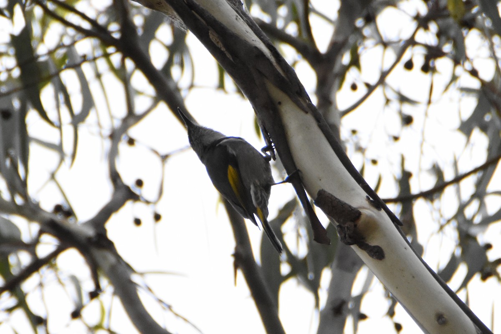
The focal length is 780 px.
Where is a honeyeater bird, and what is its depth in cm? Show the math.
Location: (235, 172)
Endpoints: (179, 108), (281, 250)
Apparent size = sqrt((281 - 179)^2 + (250 - 108)^2) = 175 px
Actual size ≈ 14.5 cm
Distance = focal length * actual size / apparent size = 780 * 14.5 / 175 = 64.6 cm
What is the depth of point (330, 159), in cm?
40.7
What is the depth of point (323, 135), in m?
0.412
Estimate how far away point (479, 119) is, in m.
0.682
